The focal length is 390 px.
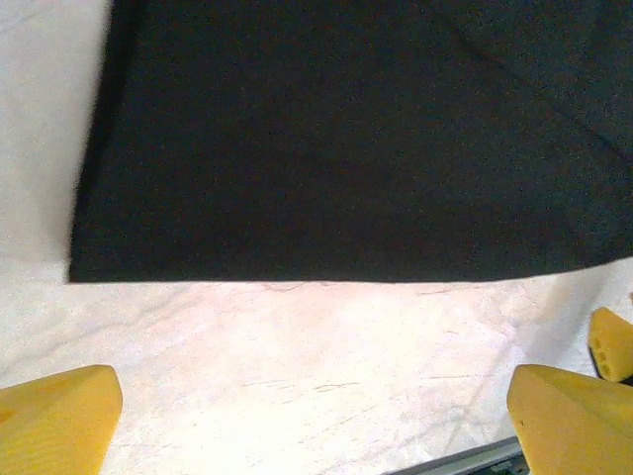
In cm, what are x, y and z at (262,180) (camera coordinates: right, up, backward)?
(-1.7, 2.0, -13.5)

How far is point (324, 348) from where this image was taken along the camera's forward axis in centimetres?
19.5

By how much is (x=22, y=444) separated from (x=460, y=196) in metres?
0.188

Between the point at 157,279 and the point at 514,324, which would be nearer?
the point at 157,279

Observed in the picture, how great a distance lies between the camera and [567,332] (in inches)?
14.76

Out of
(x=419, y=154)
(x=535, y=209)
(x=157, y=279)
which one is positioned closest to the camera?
(x=157, y=279)

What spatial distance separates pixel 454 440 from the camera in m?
0.345

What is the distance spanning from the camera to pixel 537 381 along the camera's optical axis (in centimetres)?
8.3

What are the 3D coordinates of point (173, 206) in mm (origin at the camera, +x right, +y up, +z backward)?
(-43, 10, -123)

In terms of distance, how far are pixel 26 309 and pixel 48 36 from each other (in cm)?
7.6

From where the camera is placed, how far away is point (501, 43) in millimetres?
165

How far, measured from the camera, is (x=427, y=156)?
0.561ft

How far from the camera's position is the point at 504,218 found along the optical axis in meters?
0.224

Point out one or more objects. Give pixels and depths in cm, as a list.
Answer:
- black skirt (346, 139): 14.5 cm

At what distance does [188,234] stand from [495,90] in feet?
0.484

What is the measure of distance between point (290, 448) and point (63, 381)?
0.169m

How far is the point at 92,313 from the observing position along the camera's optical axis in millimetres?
125

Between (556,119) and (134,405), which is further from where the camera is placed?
(556,119)
